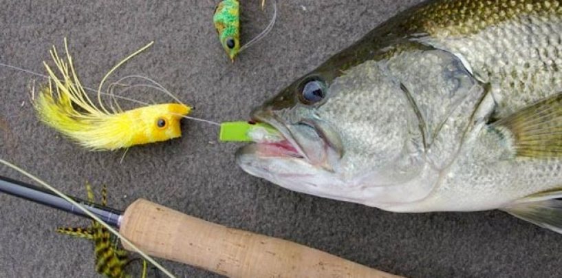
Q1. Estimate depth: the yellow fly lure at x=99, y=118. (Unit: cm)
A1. 49.5

